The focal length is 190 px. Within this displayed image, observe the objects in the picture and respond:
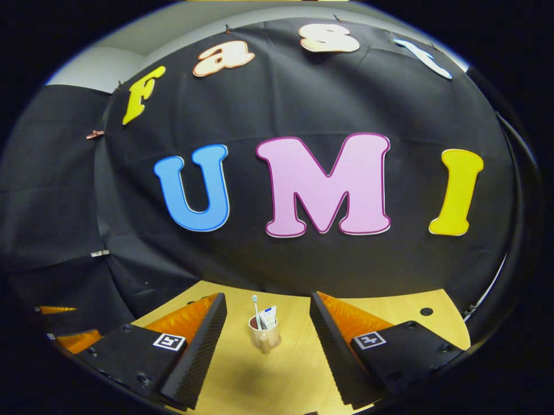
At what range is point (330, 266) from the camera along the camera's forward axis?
553 millimetres

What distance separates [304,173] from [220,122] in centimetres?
30.8

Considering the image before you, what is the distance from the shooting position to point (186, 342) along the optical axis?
61 mm

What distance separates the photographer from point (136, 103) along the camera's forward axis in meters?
0.497

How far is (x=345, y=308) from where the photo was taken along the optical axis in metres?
0.106

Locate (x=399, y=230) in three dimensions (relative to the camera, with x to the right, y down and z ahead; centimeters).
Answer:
(36.0, 7.2, 45.6)

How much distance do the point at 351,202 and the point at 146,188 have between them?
72.9 cm

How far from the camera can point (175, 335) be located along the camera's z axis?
6.7 centimetres

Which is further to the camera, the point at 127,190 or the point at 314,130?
the point at 127,190

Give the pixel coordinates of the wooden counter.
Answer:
(265,380)

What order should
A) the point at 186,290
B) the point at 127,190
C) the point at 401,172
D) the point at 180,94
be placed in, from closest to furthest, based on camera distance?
the point at 401,172
the point at 180,94
the point at 127,190
the point at 186,290

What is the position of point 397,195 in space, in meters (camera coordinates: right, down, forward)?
(0.331, -0.041, 0.434)

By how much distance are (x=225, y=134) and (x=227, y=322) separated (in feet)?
2.317

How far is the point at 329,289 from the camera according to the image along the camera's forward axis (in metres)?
0.600

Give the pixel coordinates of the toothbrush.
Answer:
[255, 301]

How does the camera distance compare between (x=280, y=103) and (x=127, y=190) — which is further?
(x=127, y=190)

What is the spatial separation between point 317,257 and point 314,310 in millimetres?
451

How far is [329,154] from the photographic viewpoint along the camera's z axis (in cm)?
45.2

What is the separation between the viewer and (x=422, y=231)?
0.433 meters
